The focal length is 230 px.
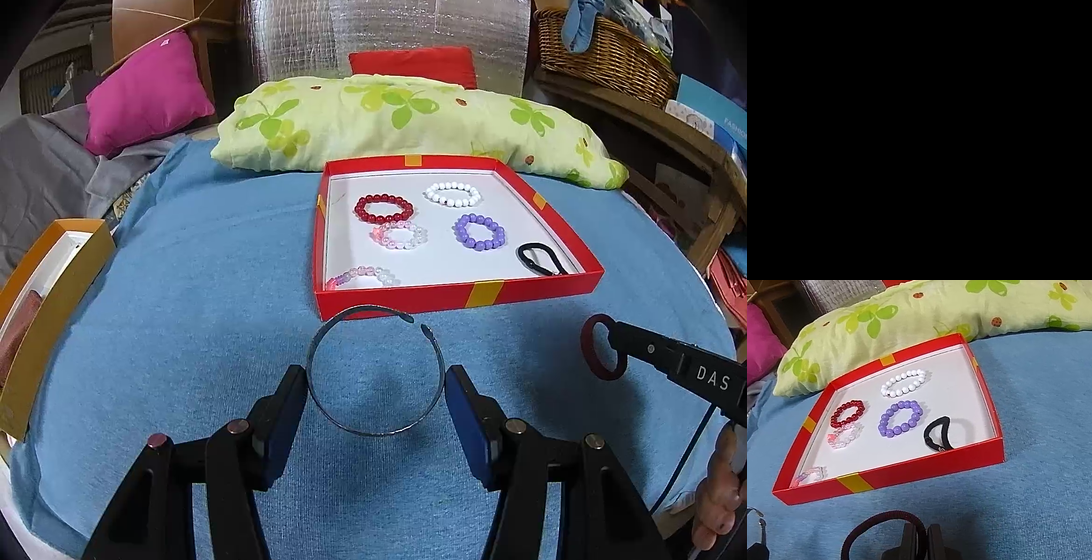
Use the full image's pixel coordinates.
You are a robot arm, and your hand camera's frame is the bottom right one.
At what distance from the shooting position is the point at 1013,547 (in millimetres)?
127

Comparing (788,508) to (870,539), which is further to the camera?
(788,508)

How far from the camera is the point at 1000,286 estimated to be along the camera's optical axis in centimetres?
33.7

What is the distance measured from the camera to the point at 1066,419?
19.5cm

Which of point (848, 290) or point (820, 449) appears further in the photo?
point (848, 290)

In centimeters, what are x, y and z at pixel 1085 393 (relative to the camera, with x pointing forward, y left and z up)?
(21.3, -19.0, 4.2)

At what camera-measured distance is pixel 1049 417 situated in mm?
204

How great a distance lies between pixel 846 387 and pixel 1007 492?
1.190 ft

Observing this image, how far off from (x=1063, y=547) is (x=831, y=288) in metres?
1.18

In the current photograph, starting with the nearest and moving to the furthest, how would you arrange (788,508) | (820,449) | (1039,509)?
(1039,509)
(788,508)
(820,449)

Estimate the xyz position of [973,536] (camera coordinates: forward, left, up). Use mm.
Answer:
(143, -39, -81)

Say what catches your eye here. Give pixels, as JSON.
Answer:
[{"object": "dark red hair tie", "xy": [859, 535]}]

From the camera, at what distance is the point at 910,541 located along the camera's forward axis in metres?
0.09

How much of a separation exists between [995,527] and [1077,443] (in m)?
0.11

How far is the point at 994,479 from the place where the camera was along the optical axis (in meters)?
0.17

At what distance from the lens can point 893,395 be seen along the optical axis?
31.8 cm

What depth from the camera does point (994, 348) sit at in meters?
0.35

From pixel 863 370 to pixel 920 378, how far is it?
0.479 ft
